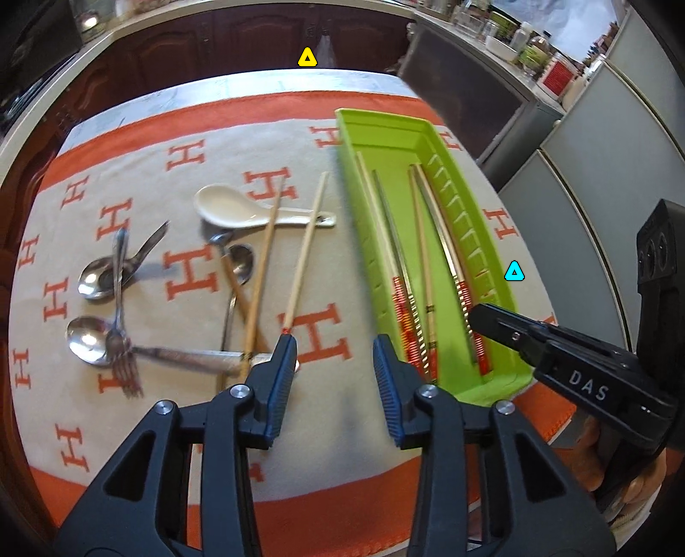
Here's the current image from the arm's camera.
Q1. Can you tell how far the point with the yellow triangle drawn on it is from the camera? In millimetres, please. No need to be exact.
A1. 734

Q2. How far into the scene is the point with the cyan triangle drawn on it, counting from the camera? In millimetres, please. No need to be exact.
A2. 256

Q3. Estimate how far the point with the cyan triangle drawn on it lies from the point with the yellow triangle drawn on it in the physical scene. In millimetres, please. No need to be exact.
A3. 967

